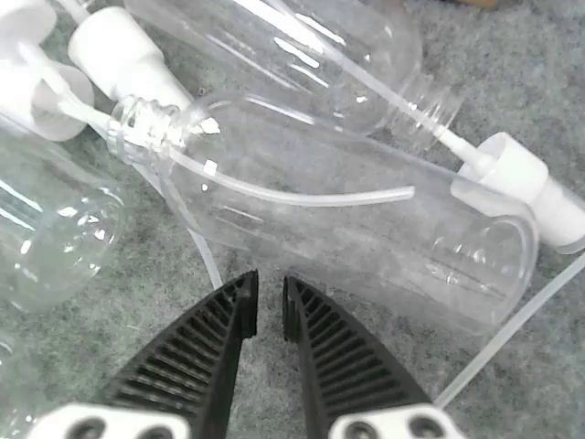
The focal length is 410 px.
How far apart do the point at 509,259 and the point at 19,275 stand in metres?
0.165

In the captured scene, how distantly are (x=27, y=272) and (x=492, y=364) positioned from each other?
15.8cm

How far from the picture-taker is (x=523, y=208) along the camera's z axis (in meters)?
0.138

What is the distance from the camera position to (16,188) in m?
0.141

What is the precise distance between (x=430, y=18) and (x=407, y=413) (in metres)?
0.133

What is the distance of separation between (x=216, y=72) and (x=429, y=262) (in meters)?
0.102

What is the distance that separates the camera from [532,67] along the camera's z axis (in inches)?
5.96

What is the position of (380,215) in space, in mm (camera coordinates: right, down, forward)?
(27, -2, 139)

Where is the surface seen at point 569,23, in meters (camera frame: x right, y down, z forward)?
(0.103, -0.075, 0.157)

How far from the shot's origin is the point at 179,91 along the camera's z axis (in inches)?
5.65

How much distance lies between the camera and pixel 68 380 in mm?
135

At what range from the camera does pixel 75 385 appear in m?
0.135

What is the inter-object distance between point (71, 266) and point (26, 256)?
0.049 feet

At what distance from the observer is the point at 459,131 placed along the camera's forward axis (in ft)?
0.482

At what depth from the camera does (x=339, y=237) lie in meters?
0.139

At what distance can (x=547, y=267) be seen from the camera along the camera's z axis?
0.146m

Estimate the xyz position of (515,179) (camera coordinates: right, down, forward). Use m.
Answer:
(0.069, -0.013, 0.133)

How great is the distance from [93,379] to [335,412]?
0.096 meters
